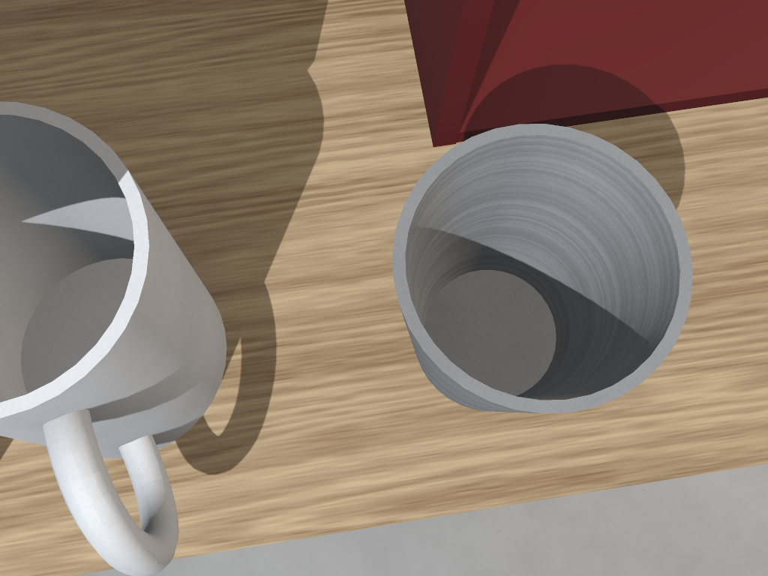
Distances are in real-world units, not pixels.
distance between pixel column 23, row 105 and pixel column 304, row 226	12.3 centimetres
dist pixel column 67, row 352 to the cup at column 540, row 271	15.3 centimetres
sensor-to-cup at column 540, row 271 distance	27.6 centimetres
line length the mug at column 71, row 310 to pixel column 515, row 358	14.4 centimetres
